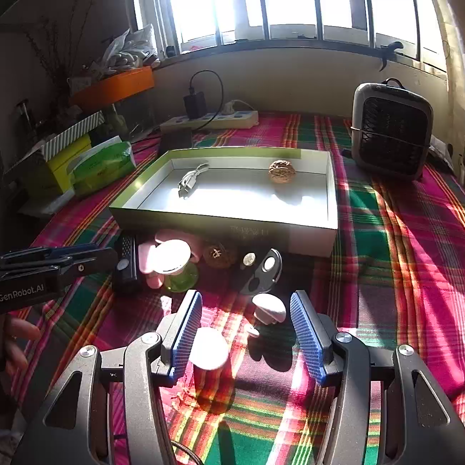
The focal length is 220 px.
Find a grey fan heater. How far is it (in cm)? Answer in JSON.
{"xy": [391, 134], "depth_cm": 22.1}
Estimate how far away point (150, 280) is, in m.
0.180
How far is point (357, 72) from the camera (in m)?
0.383
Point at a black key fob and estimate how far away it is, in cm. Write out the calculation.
Location: (262, 272)
Edge pixels: (250, 296), (280, 255)
Span in the image = sqrt((280 - 250)^2 + (296 - 255)^2) = 51 px
Actual span ≈ 3.7 cm
Depth = focal length * actual span / span in the image = 220 * 3.7 / 51 = 16.0 cm
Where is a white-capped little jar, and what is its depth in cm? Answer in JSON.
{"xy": [208, 349], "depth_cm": 13.0}
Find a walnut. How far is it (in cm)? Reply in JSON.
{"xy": [219, 256], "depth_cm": 17.3}
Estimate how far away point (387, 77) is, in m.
0.356
